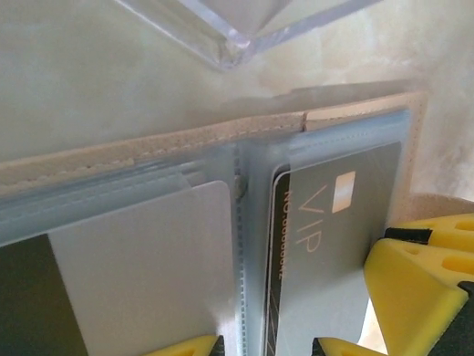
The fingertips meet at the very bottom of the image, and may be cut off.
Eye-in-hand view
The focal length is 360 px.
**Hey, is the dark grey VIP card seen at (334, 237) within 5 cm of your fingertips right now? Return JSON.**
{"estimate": true}

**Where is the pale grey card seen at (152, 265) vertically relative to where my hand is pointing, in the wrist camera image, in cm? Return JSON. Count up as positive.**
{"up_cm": 3.1}

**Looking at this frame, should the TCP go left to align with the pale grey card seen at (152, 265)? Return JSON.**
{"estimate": true}

